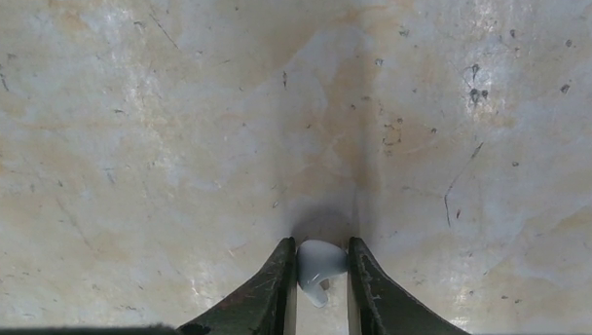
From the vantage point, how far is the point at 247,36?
12.0 cm

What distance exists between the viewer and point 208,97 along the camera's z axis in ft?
0.429

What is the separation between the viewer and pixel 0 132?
148mm

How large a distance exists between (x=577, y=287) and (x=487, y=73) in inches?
3.61

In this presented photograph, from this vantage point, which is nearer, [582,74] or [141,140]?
[582,74]

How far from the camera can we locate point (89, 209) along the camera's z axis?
0.158m

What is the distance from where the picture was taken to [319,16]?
115 mm

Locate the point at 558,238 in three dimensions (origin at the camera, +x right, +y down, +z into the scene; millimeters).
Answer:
(90, 24, 135)

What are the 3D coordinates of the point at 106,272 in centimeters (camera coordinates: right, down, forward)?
(-7.4, 4.2, 17.2)

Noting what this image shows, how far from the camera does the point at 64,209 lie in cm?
15.9

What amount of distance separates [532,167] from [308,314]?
0.101 meters

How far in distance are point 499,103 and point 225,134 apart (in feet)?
0.273

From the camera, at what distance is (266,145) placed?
13.5cm

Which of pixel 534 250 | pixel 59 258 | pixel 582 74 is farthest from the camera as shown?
pixel 59 258

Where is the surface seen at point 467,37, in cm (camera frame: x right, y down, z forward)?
(4.6, -3.5, 11.1)

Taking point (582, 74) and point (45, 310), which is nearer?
point (582, 74)

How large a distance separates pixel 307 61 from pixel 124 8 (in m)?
0.052

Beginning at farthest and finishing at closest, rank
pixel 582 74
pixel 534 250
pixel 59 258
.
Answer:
pixel 59 258 > pixel 534 250 > pixel 582 74

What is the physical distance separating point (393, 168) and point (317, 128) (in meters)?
0.028

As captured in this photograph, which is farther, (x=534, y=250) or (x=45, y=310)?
(x=45, y=310)

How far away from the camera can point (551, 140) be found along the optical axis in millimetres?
120

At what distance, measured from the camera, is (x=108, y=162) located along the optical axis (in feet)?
0.482

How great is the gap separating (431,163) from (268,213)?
5.8 cm
